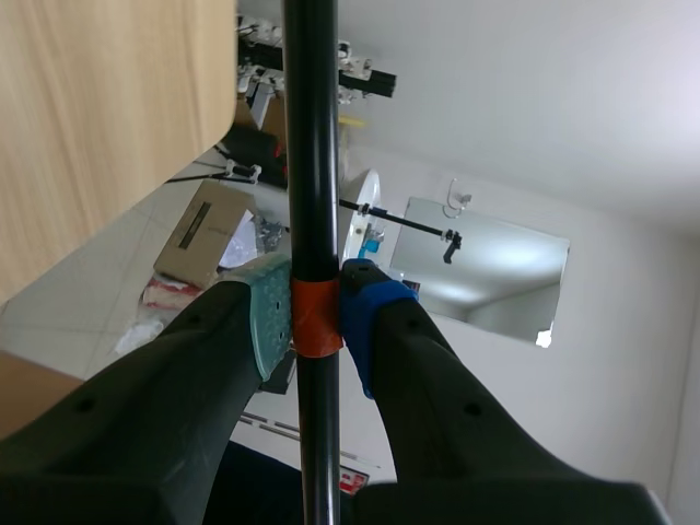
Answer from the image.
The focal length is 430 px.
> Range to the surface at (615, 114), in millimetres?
Depth: 1548 mm.
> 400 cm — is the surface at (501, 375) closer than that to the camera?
Yes
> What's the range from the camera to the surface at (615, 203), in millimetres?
I'd say 2155 mm.
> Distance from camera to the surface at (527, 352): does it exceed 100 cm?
Yes
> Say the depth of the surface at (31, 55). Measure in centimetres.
About 22.7 cm.
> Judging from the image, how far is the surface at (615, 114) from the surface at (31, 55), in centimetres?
Best guess: 178.4 cm.
